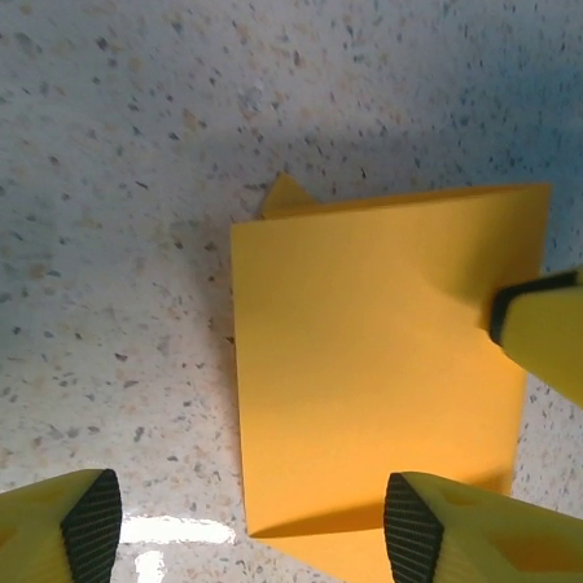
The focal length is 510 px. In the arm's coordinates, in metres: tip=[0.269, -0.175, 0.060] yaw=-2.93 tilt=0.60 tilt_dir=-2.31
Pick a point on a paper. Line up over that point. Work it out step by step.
Paper: at (375, 364)
Going straight down, the gripper lands at: (162, 414)
Offset right in the picture ≈ 0.055 m
Offset up in the picture ≈ 0.012 m
Picture right, in the arm's axes = (cos(yaw), sin(yaw)) = (cos(-2.93), sin(-2.93)) = (-0.978, -0.210)
Picture up, in the arm's axes = (-sin(yaw), cos(yaw)) = (0.210, -0.978)
Move = offset right * picture right + offset up * picture up = 0.055 * (-0.978, -0.210) + 0.012 * (0.210, -0.978) = (-0.051, -0.023) m
Goal = tip + move = (0.269, -0.175) + (-0.051, -0.023) = (0.218, -0.198) m
Distance to move = sqrt((-0.051)^2 + (-0.023)^2) = 0.056 m
Lined up to begin with (within 0.02 m)? 0.056 >= 0.02, so no
